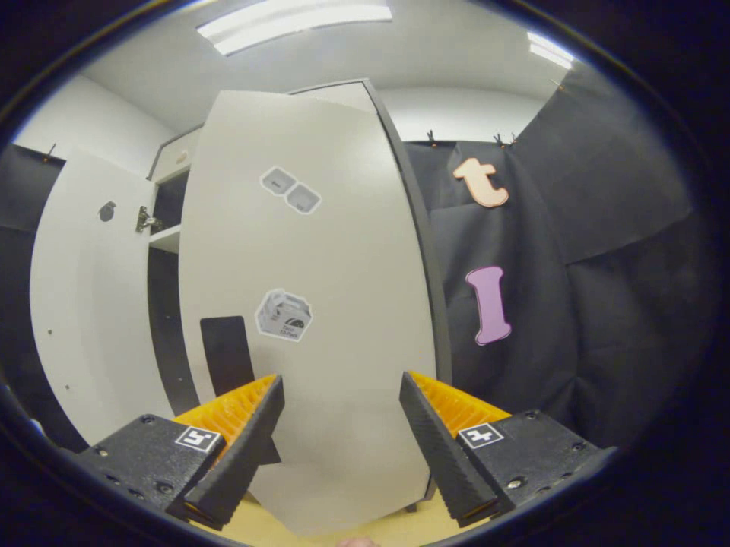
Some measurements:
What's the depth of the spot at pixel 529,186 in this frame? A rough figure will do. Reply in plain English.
About 83 cm from the camera.
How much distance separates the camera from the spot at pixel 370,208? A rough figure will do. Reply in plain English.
27 cm or so.
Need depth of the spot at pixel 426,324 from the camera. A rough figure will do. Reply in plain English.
That's 27 cm.
